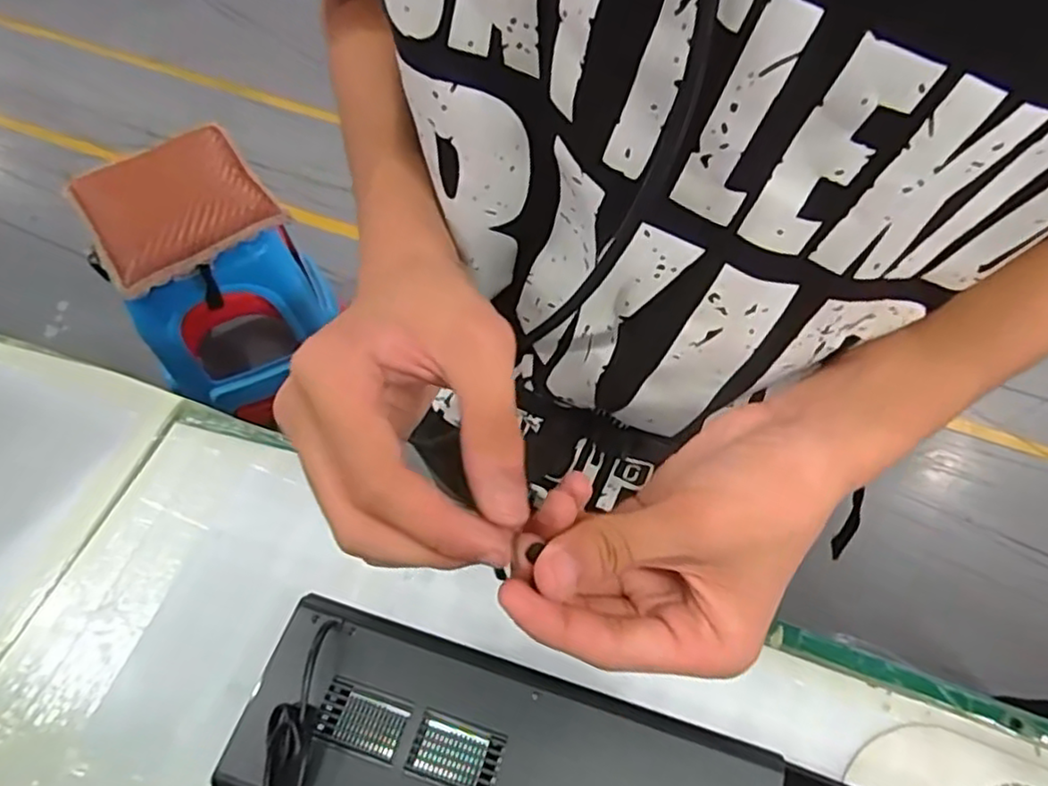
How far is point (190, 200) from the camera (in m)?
1.14
